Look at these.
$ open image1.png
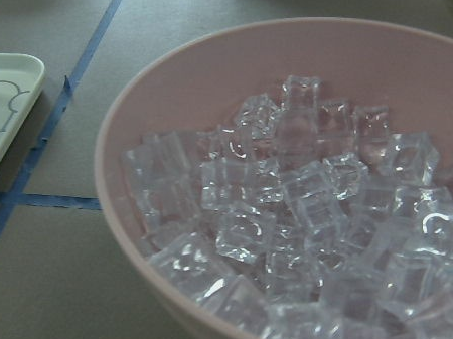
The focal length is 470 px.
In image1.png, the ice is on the right.
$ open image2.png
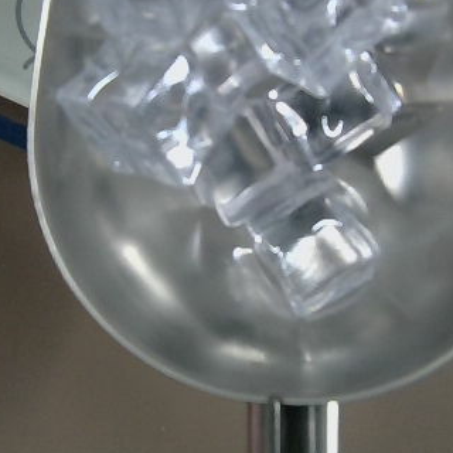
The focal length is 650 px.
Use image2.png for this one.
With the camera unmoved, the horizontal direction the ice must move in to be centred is left.
